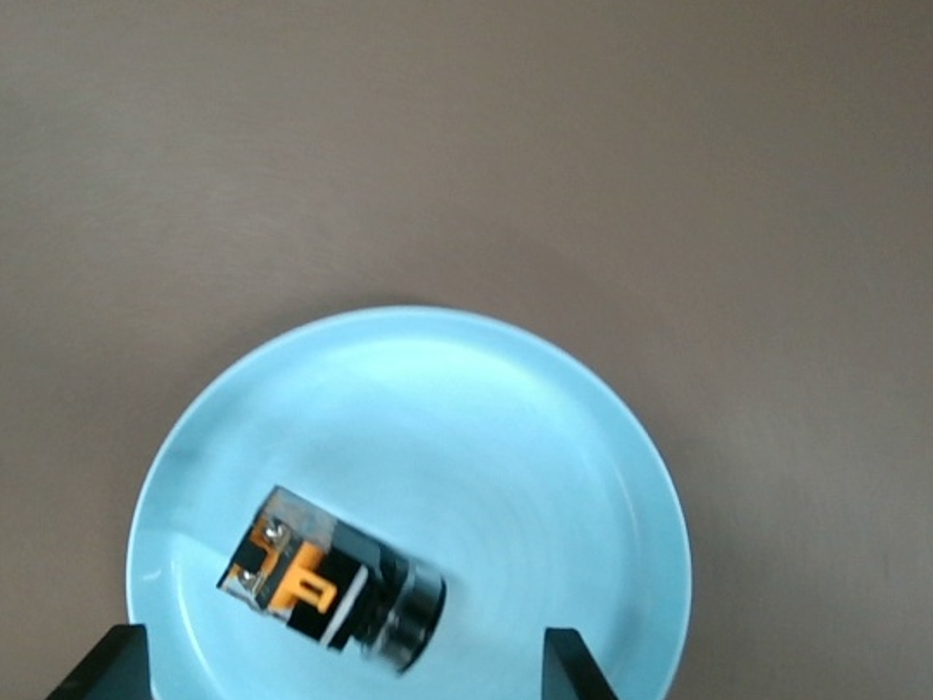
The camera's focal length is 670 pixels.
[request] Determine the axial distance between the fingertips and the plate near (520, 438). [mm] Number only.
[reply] 68
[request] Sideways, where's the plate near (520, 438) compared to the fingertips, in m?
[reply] 0.056 to the right
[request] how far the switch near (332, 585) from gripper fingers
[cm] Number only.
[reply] 4.1
